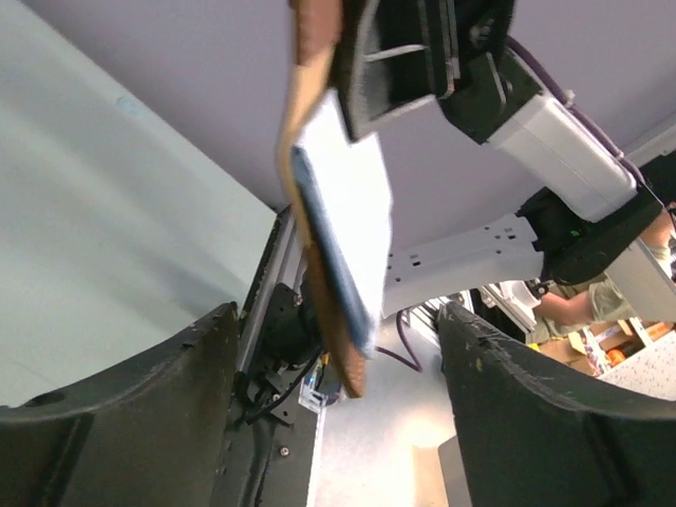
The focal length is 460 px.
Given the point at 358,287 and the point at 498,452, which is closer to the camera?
the point at 498,452

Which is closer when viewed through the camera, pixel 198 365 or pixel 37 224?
pixel 198 365

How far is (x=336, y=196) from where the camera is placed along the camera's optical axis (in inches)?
4.77

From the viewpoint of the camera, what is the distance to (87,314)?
418 millimetres

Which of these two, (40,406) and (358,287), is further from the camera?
(358,287)

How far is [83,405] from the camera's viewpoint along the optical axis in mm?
68

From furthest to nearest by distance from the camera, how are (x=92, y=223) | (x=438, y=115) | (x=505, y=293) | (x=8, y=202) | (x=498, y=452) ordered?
1. (x=505, y=293)
2. (x=438, y=115)
3. (x=92, y=223)
4. (x=8, y=202)
5. (x=498, y=452)

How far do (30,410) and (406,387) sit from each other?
2.390 feet

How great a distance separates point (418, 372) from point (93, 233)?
566mm

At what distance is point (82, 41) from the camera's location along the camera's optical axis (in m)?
0.662

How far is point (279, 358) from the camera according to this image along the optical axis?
1.784 feet

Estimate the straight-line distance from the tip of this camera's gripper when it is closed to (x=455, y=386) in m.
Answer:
0.044

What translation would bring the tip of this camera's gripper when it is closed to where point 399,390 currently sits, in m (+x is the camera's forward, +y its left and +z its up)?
(0.578, -0.099, -0.200)

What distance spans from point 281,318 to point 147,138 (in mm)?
313

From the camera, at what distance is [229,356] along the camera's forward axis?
0.133 m

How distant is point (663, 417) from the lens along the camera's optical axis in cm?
4.4

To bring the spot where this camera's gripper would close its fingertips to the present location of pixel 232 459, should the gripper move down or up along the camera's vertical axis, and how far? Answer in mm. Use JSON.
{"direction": "down", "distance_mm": 181}

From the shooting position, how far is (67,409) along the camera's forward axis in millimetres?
63

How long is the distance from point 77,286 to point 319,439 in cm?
31.3

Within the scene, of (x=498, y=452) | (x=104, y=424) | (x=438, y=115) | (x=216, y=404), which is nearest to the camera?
(x=104, y=424)

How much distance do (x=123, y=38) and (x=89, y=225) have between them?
348 millimetres

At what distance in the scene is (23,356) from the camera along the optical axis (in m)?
0.360

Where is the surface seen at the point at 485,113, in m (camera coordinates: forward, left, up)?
(0.308, -0.101, 0.095)

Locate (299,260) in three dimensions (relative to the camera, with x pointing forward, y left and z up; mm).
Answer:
(724, 61, -11)

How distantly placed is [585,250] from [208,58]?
1.874 feet

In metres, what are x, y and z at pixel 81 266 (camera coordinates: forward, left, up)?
(0.443, 0.250, -0.013)

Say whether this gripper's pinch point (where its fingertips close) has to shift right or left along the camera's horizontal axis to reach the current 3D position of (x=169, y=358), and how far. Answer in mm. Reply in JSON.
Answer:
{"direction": "left", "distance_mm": 35}
